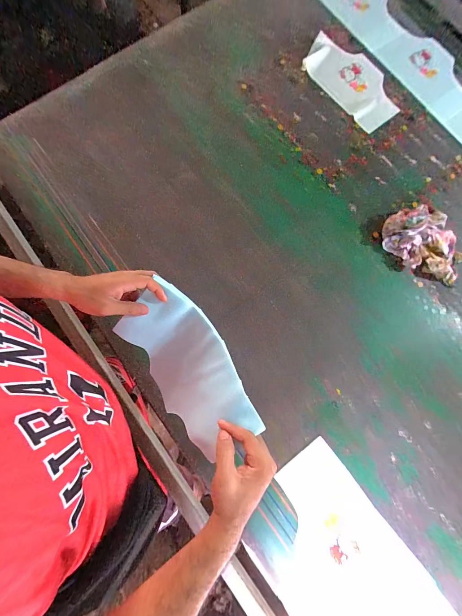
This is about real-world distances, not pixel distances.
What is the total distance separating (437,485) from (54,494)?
0.659 m

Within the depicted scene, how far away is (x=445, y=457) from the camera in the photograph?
0.522 m

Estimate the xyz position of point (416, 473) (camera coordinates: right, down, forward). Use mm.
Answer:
(369, 330, 520)

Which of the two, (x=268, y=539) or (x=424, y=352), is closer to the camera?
(x=268, y=539)

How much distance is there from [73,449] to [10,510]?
7.2cm

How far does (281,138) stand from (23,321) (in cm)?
66.7

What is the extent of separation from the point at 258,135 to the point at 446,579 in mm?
1011

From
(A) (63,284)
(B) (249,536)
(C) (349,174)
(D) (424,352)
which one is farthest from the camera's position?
(C) (349,174)

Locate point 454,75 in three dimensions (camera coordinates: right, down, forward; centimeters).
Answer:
(59.8, -62.3, 69.9)

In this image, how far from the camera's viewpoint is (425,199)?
0.615 metres

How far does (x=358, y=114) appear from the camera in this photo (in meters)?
0.643

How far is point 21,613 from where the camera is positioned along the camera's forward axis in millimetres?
163

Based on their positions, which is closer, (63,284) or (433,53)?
(63,284)

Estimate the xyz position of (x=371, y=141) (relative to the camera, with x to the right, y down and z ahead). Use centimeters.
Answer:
(34.8, -41.2, 64.5)

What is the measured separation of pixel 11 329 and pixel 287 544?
58.9 cm

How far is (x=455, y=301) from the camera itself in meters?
0.578

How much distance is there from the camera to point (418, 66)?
0.691 meters

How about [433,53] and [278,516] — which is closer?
[278,516]

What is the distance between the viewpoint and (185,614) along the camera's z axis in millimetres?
285

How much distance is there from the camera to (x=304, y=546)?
0.496 metres

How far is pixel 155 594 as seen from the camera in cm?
29.8

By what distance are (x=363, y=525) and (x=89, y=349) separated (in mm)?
641

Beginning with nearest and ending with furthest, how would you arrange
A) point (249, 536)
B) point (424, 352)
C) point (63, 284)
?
point (63, 284) < point (249, 536) < point (424, 352)
